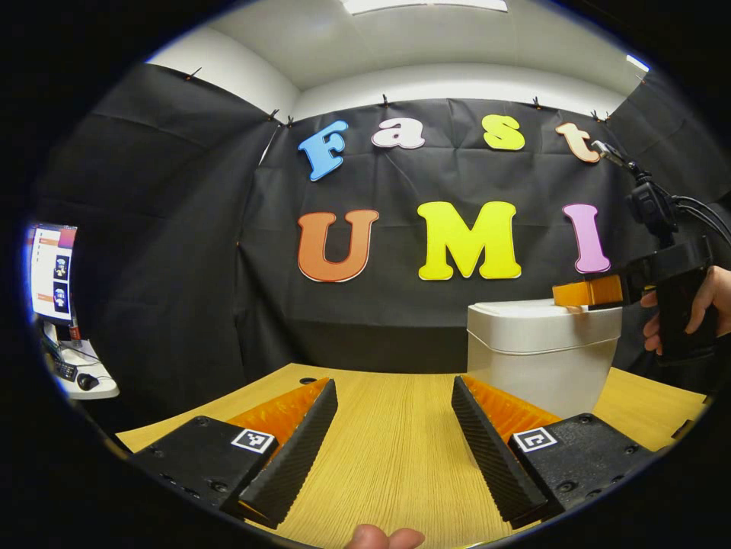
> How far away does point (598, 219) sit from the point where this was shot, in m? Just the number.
0.557
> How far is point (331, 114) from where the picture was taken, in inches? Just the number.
36.3
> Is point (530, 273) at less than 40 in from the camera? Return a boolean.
true
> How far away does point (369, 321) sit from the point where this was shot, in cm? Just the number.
75.3
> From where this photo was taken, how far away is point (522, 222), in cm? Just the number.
67.6
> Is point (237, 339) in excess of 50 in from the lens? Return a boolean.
false
